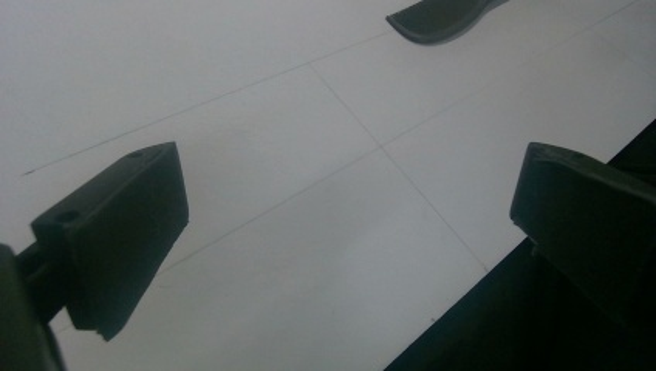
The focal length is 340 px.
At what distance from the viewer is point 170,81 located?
9.33 inches

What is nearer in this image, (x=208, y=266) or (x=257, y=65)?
(x=208, y=266)

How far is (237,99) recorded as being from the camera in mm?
239

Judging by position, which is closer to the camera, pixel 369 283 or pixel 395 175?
pixel 369 283

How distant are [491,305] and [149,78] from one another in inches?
10.72

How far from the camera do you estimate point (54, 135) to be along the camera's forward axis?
0.665 feet

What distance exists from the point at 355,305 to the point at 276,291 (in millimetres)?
44

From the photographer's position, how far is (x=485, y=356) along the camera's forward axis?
18.9 cm

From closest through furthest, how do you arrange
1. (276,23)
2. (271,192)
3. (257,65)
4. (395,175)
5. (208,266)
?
(208,266) → (271,192) → (395,175) → (257,65) → (276,23)

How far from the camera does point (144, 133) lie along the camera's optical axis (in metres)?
0.21

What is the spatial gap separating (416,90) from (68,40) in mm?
263

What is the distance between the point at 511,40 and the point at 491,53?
1.35 inches

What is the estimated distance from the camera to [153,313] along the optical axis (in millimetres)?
166

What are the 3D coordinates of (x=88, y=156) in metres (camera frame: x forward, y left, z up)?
(0.199, 0.142, 0.017)

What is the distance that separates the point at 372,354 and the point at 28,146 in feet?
0.76

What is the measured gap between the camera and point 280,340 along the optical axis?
170 millimetres

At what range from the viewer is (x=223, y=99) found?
0.24 m

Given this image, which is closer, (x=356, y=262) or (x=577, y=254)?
(x=577, y=254)

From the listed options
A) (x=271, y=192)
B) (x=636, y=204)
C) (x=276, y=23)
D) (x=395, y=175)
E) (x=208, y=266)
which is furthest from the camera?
(x=276, y=23)

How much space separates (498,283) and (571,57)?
25.9 cm

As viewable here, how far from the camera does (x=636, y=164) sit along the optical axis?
27.4cm

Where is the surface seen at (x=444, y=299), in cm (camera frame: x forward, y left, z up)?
(19.5, -6.9, -6.7)

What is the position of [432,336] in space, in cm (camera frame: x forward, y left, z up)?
(18.5, -5.9, -8.4)
